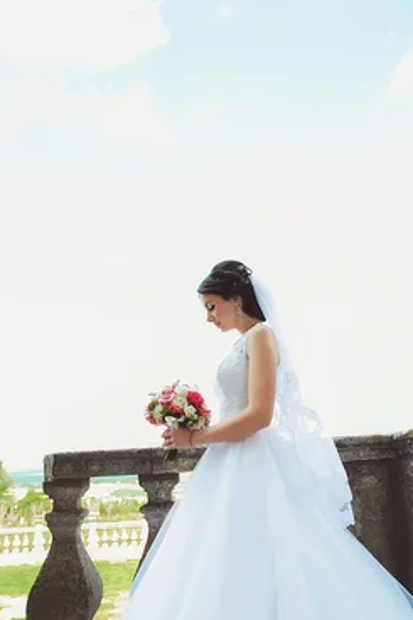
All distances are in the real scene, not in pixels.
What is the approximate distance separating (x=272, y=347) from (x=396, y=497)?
156 centimetres

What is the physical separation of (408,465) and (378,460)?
0.68 feet

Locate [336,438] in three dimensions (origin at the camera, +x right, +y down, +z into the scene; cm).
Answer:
(85, 85, 320)

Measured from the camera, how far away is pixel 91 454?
316 centimetres

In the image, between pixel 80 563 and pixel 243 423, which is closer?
pixel 243 423

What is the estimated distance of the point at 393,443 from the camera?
3210 mm

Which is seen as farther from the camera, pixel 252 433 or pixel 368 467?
pixel 368 467

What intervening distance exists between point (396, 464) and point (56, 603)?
2.32 meters

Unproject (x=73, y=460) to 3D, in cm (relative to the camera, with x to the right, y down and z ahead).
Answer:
(-82, 95, 316)

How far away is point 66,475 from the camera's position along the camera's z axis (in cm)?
312

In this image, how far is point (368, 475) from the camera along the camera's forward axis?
3189 mm

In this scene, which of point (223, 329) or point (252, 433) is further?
point (223, 329)

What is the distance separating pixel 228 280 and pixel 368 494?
169cm

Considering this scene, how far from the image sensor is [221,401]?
264cm

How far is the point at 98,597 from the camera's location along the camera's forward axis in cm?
312

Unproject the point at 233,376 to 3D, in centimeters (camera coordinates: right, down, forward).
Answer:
(14, 35, 255)

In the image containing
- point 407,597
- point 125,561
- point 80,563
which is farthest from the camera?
point 125,561

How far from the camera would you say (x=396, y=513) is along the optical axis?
314cm

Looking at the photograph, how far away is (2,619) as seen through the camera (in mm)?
5360

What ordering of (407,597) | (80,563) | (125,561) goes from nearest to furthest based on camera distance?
(407,597), (80,563), (125,561)

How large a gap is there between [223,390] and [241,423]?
0.28 m

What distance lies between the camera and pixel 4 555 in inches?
524

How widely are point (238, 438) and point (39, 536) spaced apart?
508 inches
